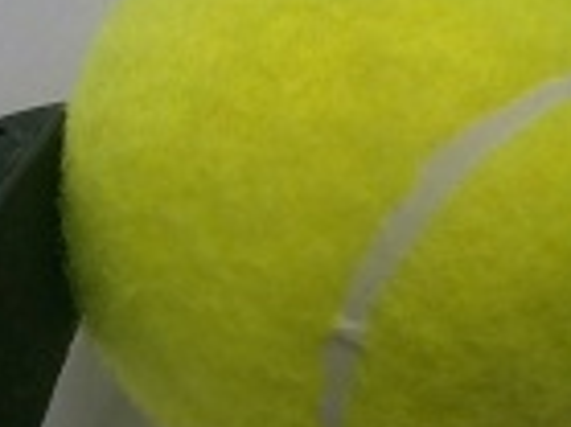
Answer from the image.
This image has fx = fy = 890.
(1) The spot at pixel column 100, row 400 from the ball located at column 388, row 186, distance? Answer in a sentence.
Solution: That's roughly 6.1 centimeters.
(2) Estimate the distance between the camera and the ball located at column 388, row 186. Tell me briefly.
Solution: Roughly 7.5 centimeters.
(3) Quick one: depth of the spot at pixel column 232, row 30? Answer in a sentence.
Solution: It's roughly 8.0 centimeters from the lens.
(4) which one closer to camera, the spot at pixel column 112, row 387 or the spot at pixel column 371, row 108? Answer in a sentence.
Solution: The spot at pixel column 371, row 108 is nearer the lens.
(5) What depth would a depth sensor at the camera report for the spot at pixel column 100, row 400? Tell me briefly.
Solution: About 11.8 centimeters from the camera.
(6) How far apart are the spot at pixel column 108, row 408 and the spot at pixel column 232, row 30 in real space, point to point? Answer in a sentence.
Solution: The distance is about 5.9 centimeters.
